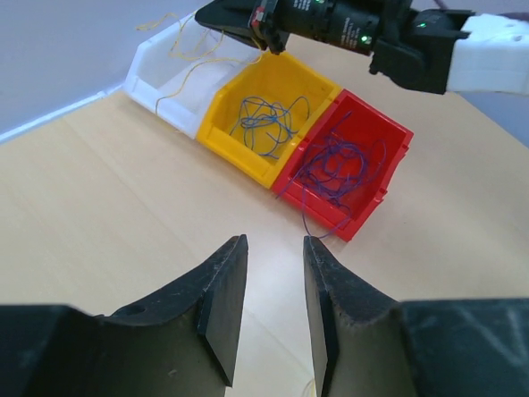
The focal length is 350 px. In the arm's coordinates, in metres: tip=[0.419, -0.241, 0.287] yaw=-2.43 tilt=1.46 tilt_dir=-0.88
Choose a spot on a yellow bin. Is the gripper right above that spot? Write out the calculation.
Yellow bin: pixel (279, 80)
Where the gripper would land: (228, 350)
Offset right in the image: about 0.037 m
Offset up in the image: about 0.369 m
Image right, in the arm's axes = (cos(yaw), sin(yaw)) = (cos(-2.43), sin(-2.43)) = (-0.757, -0.653)
Image up, in the arm's axes = (-sin(yaw), cos(yaw)) = (0.653, -0.757)
Move = offset right * image right + offset up * image up = 0.037 * (-0.757, -0.653) + 0.369 * (0.653, -0.757) = (0.213, -0.303) m
New position = tip + move = (0.419, -0.241) + (0.213, -0.303) = (0.632, -0.544) m
Distance to move = sqrt(0.213^2 + (-0.303)^2) = 0.370 m
Lined up (within 0.02 m)? 0.370 >= 0.02, so no
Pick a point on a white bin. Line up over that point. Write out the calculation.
White bin: pixel (157, 73)
Where the gripper would land: (228, 350)
Offset right in the image: about -0.136 m
Offset up in the image: about 0.351 m
Image right, in the arm's axes = (cos(yaw), sin(yaw)) = (cos(-2.43), sin(-2.43)) = (-0.757, -0.653)
Image up, in the arm's axes = (-sin(yaw), cos(yaw)) = (0.653, -0.757)
Move = offset right * image right + offset up * image up = -0.136 * (-0.757, -0.653) + 0.351 * (0.653, -0.757) = (0.332, -0.177) m
New position = tip + move = (0.419, -0.241) + (0.332, -0.177) = (0.751, -0.418) m
Distance to move = sqrt(0.332^2 + (-0.177)^2) = 0.376 m
Lined up before the move (within 0.02 m)? 0.376 >= 0.02, so no
